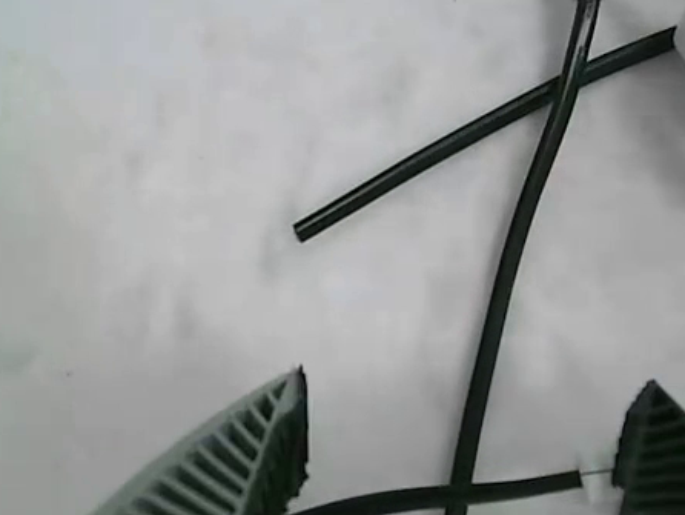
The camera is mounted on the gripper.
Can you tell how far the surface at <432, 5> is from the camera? I'd estimate 15.9 centimetres.
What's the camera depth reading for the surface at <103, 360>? Looks like 14.8 centimetres.
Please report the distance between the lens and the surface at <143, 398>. I'd estimate 14.5 centimetres.
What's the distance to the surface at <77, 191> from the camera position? Its depth is about 15.7 centimetres.
